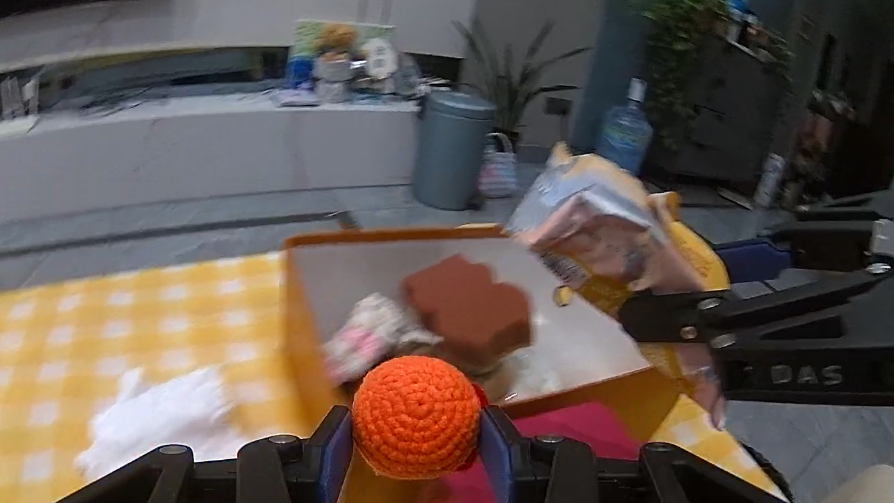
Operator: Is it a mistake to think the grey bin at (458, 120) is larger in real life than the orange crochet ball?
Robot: no
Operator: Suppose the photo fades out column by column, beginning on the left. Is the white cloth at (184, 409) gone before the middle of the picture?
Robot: yes
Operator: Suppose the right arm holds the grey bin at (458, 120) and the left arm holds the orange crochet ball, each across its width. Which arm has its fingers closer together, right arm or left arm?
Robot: left arm
